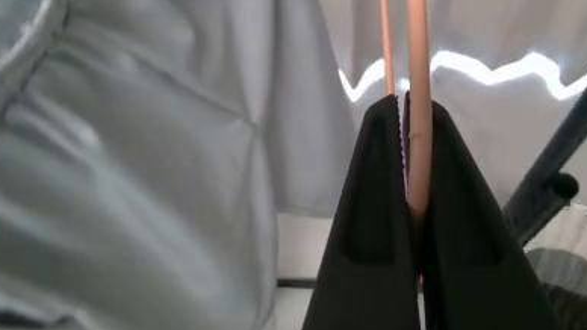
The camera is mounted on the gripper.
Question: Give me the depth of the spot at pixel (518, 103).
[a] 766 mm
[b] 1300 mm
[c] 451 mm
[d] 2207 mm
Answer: b

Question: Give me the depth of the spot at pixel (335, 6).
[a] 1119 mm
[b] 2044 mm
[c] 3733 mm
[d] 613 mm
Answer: a

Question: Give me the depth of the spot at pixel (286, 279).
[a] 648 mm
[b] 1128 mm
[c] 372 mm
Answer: b

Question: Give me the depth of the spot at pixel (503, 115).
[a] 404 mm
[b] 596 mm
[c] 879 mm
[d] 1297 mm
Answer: d

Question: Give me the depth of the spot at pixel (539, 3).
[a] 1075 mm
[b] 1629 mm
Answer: a

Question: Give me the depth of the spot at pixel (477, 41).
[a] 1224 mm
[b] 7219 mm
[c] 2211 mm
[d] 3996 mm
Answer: a

